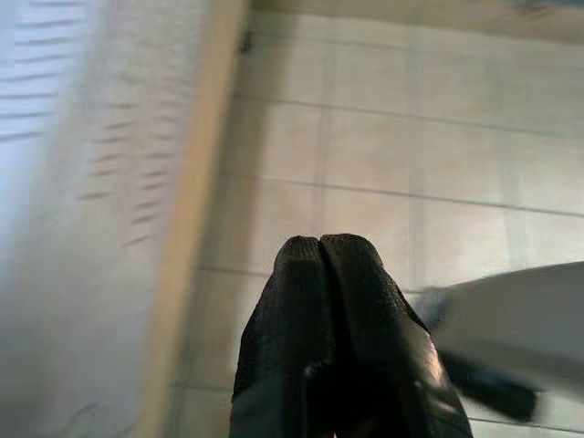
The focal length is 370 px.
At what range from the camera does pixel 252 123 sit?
80.2 centimetres

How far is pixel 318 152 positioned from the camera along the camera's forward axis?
79.4cm

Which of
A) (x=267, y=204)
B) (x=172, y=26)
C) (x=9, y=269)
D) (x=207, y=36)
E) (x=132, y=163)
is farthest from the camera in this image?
(x=267, y=204)

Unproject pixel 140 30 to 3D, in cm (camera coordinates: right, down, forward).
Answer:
(-13.8, -16.8, 32.7)

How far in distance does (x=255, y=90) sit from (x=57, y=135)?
2.049 ft

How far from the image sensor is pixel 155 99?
35.4cm

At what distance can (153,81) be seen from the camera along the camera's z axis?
1.147 feet

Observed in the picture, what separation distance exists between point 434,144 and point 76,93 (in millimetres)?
721

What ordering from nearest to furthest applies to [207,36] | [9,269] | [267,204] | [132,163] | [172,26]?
[9,269]
[132,163]
[172,26]
[207,36]
[267,204]

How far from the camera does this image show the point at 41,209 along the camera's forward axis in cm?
22.6

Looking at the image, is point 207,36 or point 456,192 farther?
point 456,192

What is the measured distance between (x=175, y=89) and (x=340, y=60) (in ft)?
1.817

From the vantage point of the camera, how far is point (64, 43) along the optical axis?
0.256 meters

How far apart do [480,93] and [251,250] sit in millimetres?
626

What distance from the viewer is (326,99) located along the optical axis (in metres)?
0.821

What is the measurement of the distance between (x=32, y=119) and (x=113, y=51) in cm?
9.5

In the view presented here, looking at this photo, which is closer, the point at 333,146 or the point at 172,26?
the point at 172,26

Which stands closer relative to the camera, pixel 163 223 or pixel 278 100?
pixel 163 223

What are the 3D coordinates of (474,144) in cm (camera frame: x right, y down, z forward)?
(39.4, -16.4, 81.1)

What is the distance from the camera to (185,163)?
0.427m

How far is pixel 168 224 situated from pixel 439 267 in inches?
22.24

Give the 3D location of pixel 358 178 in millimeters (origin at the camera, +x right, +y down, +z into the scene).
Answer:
(132, -87, 787)

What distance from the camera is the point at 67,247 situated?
9.62 inches
